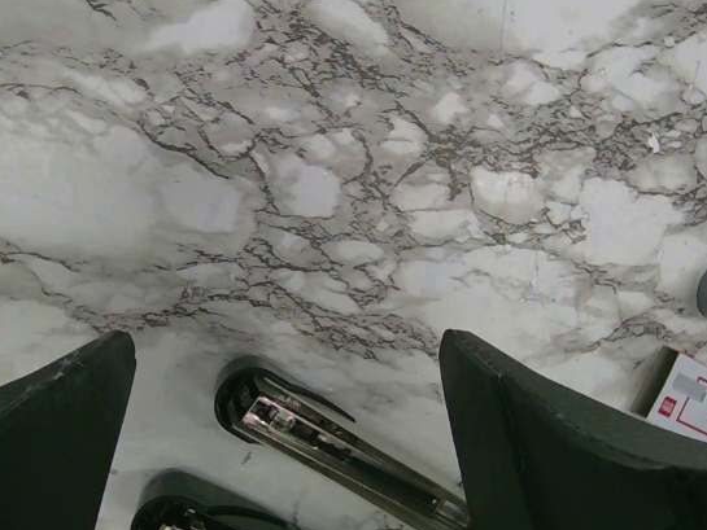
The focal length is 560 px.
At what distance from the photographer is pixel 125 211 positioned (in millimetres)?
206

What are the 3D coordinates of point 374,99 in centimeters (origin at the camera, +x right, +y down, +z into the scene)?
(0.8, -6.8, 23.1)

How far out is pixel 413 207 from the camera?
245mm

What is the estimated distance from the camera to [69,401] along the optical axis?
104 millimetres

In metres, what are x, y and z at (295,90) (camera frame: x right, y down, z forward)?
(-0.023, -0.068, 0.219)

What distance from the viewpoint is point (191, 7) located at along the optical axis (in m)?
0.202

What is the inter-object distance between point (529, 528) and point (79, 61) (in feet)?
0.648

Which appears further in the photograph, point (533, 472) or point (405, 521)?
point (405, 521)

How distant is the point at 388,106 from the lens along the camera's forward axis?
233 millimetres

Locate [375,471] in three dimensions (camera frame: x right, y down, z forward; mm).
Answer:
(9, 85, 231)

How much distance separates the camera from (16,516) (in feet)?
0.274

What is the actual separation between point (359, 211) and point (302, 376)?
2.93 inches

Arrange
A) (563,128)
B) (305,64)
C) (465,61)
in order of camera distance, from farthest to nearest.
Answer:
(563,128), (465,61), (305,64)

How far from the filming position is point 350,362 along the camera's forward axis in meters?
0.247

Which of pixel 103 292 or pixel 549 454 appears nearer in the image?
pixel 549 454

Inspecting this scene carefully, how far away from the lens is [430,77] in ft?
0.777

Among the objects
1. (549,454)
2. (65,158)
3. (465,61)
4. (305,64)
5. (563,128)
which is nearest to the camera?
(549,454)

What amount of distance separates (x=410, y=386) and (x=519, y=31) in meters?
0.163

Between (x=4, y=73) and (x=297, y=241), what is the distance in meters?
0.121

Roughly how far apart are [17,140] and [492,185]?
0.192m

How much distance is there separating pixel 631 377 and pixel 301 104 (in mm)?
222

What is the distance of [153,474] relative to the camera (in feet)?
0.743

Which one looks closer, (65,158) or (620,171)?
(65,158)
